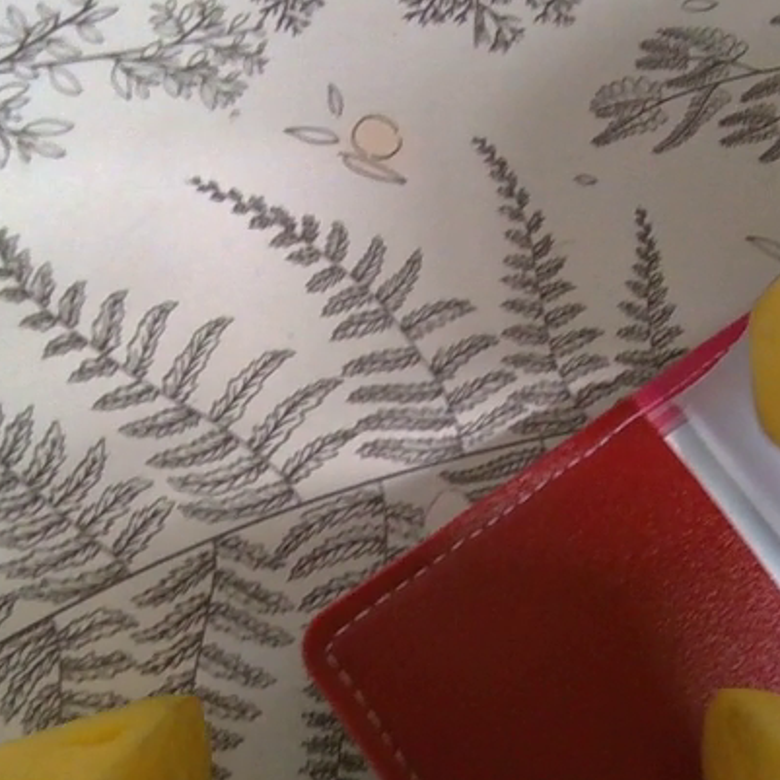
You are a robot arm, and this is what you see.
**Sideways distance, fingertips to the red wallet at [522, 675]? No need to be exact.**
1 centimetre right

